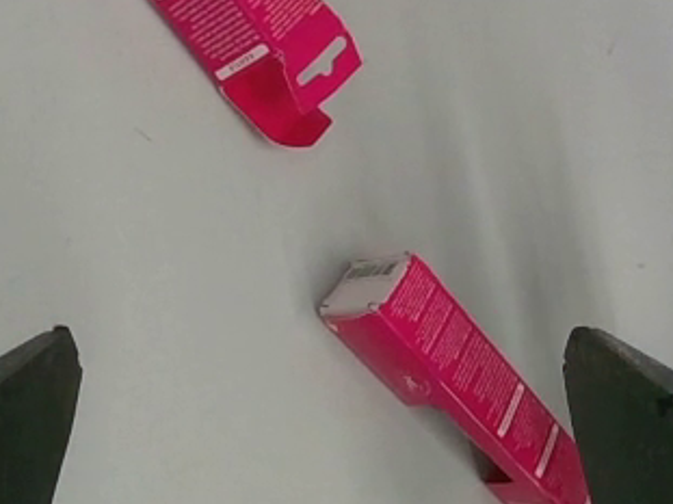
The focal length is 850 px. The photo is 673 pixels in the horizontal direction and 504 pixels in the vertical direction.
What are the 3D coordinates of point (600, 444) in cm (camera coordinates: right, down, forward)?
(4.1, 3.0, 13.0)

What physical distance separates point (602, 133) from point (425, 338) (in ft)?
0.782

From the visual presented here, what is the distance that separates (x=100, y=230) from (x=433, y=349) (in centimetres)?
13.9

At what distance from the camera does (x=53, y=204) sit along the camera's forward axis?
11.17 inches

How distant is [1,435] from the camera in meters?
0.116

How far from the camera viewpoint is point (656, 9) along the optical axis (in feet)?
1.897

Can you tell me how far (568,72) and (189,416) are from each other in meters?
0.314

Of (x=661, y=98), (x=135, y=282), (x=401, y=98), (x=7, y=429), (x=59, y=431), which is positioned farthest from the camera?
(x=661, y=98)

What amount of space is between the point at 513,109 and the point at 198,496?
0.267 m

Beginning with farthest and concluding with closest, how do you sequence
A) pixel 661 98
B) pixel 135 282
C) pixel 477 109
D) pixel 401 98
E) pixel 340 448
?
pixel 661 98 → pixel 477 109 → pixel 401 98 → pixel 340 448 → pixel 135 282

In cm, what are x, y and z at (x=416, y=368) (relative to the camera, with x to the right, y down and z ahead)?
(3.2, 4.7, 34.3)

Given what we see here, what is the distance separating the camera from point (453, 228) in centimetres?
41.3

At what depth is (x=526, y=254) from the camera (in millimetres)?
447

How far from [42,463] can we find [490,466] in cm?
30.3

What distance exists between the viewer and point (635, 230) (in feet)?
1.714

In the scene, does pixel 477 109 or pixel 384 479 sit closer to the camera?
pixel 384 479

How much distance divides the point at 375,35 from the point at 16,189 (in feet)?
0.619

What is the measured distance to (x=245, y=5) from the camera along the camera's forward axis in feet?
0.999

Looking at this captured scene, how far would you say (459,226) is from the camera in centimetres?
41.6

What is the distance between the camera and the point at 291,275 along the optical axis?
0.345 meters

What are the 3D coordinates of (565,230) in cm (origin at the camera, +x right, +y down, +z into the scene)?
(12.8, -1.2, 47.4)

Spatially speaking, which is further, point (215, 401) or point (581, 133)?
point (581, 133)

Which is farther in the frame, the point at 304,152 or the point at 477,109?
the point at 477,109
